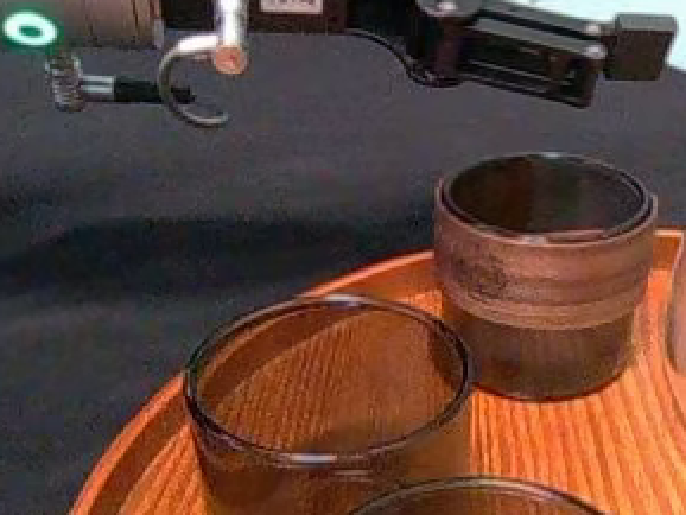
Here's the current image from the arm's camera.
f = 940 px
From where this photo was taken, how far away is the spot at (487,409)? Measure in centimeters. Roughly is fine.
Depth: 30 cm.

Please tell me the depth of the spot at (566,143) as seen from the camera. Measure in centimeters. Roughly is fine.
That's 51 cm.

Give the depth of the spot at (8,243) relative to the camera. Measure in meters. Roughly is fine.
About 0.44 m from the camera.

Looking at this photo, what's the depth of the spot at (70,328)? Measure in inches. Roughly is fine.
15 in, roughly.

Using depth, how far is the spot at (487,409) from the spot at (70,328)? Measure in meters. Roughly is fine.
They're about 0.17 m apart.

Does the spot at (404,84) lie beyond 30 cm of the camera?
Yes

